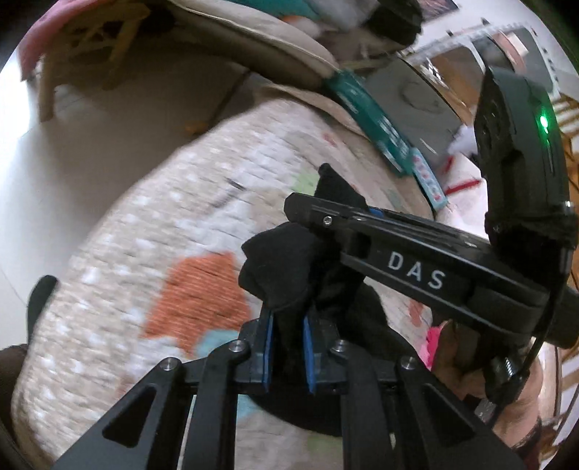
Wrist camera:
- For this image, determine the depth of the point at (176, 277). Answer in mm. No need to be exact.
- 163 mm.
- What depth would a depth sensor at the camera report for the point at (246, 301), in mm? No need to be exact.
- 190 mm.
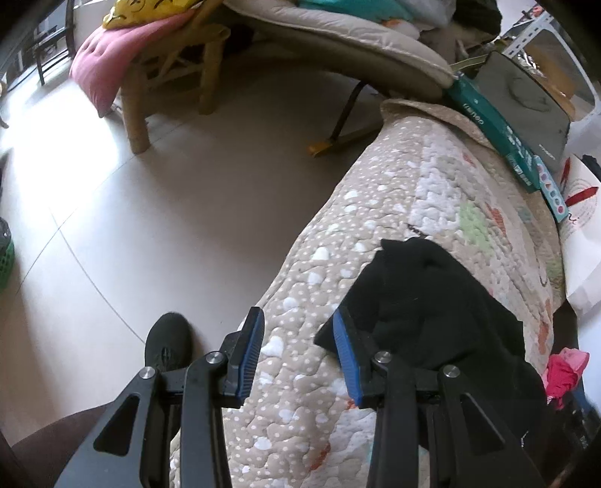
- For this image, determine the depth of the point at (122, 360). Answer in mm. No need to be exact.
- 344 mm.
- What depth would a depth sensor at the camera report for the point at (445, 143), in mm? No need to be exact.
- 314 mm.
